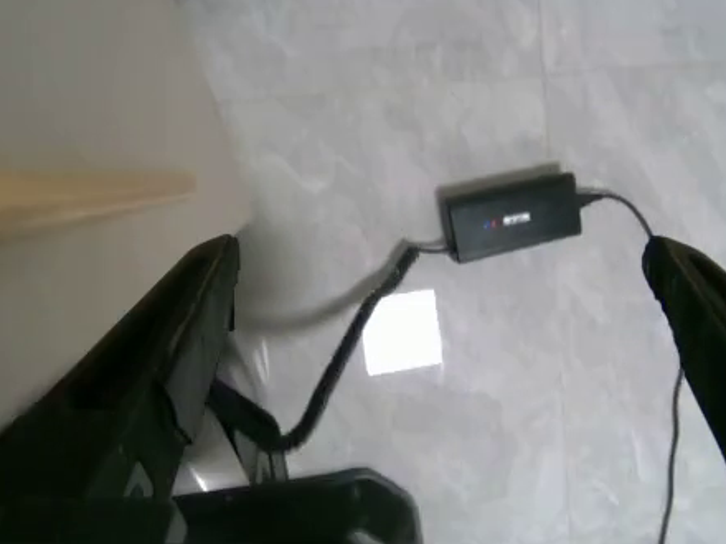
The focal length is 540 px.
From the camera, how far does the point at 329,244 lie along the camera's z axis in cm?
82.0

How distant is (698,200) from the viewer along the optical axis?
2.872 ft

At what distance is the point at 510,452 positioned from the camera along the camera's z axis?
932 millimetres

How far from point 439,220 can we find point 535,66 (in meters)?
0.279

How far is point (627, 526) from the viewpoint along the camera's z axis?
3.309 feet

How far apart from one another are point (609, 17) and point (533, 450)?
28.82 inches

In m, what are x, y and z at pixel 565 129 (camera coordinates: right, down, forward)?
(0.319, -0.226, 0.825)

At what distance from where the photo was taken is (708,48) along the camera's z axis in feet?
2.683

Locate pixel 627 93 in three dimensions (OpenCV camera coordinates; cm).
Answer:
(42.2, -28.6, 82.3)

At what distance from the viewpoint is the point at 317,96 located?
78.2 cm

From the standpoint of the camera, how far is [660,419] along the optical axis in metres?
0.951

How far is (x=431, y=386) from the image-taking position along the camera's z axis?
884 mm

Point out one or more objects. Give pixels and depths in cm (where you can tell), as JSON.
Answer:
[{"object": "slim brass bar handle", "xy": [37, 215]}, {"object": "black power brick", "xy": [512, 215], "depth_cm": 80.1}]

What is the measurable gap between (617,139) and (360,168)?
1.377ft

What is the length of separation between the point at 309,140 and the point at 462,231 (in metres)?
0.261
